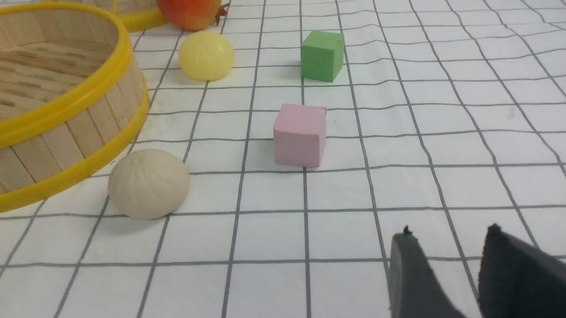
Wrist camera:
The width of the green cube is 0.043 metres.
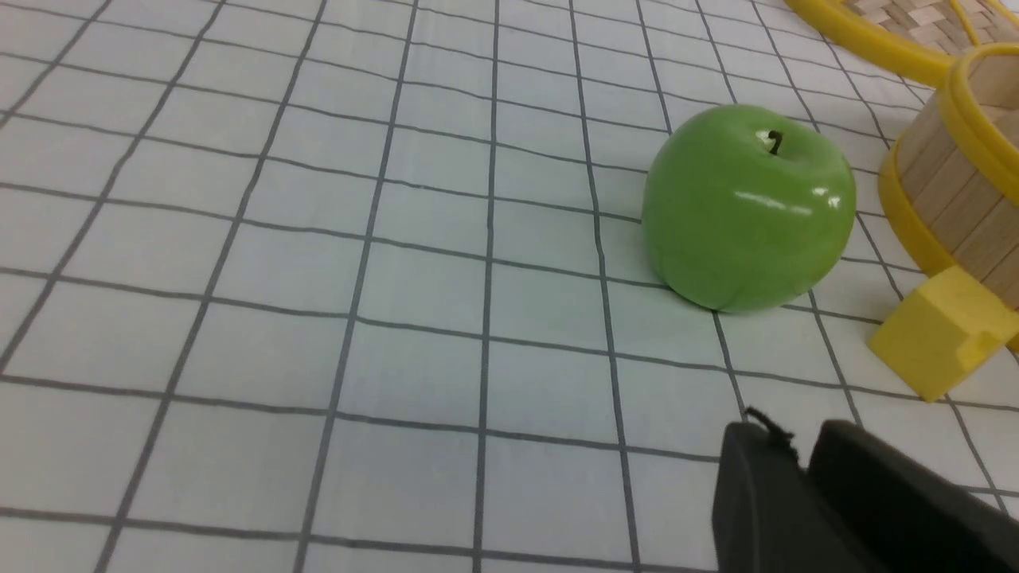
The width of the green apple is 0.077 metres.
